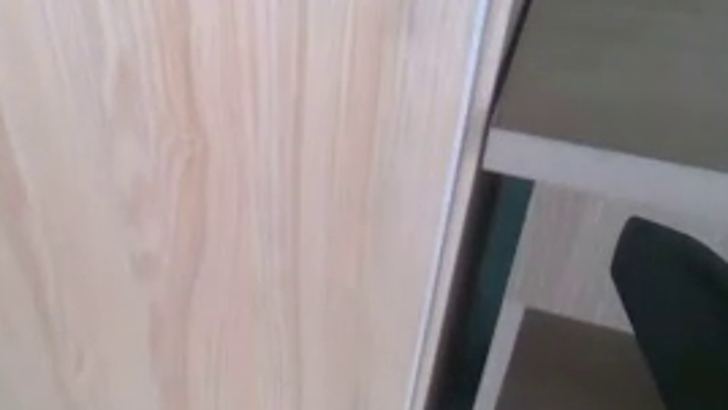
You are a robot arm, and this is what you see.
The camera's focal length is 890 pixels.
1. Where along the depth axis is point x=373, y=31, counting from the camera in inches?
17.5 inches
2. Checking: how far is point x=115, y=4 from my camera right now in inches?
18.6 inches
3. How far does the camera sit from point x=316, y=166 in inches?
20.2 inches
4. What's the z-distance of point x=58, y=351 from the camera in inches?
29.2 inches
5. What's the z-distance of point x=253, y=50 from the camera in inches?
18.5 inches
